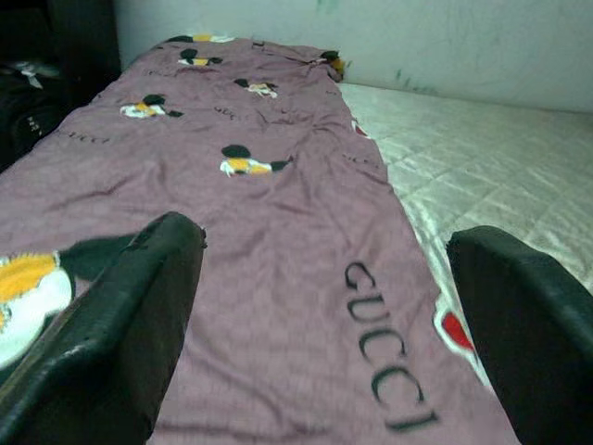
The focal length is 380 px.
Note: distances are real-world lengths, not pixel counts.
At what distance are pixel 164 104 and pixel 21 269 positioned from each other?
0.57m

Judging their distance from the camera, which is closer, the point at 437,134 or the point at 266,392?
the point at 266,392

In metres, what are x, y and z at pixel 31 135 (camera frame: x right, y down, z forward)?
(-0.679, -0.215, 0.959)

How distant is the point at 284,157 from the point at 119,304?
0.66 m

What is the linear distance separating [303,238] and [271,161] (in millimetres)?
250

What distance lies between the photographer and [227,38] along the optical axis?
1255 mm

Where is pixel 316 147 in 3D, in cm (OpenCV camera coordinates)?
(3.9, -14.5, 76.0)

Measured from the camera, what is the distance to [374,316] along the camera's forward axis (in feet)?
1.27

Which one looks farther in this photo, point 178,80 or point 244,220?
point 178,80

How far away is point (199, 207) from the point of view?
0.53 m

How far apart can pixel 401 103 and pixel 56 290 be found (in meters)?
1.14

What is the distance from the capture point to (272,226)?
504 mm

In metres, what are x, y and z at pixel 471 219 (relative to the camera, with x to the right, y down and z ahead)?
(0.298, -0.001, 0.646)

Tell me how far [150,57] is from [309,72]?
48.7cm

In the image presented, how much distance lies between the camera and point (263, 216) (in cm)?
52.7

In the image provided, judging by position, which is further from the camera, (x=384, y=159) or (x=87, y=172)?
(x=384, y=159)

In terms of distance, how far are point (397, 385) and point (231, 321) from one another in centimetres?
16.1

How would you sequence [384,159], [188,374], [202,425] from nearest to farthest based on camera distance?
[202,425], [188,374], [384,159]

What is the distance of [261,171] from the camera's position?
2.135 ft

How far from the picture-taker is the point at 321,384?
0.31 meters

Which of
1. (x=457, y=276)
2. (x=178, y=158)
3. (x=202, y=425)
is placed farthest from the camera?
(x=178, y=158)

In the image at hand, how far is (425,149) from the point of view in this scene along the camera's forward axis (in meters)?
0.90

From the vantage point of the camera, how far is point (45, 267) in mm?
394
